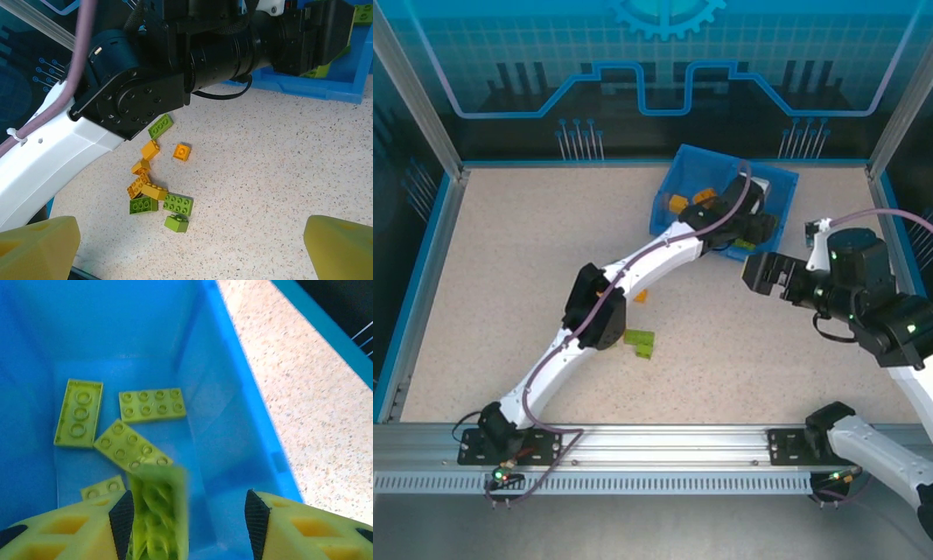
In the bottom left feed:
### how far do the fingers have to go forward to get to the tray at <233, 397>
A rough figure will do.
7 centimeters.

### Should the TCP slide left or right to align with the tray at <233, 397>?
Right.

